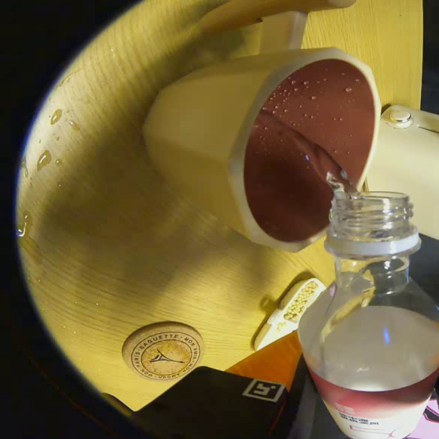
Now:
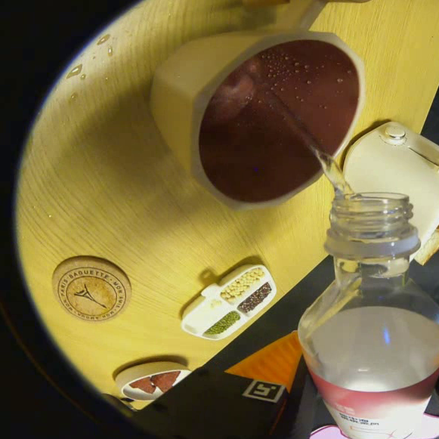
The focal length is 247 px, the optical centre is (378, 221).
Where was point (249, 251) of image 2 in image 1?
[298, 269]
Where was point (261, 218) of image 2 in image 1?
hidden
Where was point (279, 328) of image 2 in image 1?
hidden
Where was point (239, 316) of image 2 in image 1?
hidden
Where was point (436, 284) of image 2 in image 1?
out of view
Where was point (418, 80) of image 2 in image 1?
[399, 58]
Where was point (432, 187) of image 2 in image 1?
out of view
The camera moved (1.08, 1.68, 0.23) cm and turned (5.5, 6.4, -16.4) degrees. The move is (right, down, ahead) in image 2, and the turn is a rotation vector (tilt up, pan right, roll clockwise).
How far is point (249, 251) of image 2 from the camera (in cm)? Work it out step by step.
In image 1: (298, 269)
Lens distortion: too large to triangulate
Estimated depth ≈ 29.0 cm
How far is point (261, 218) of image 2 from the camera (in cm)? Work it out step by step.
In image 1: hidden, so can't triangulate
Estimated depth ≈ 27.6 cm
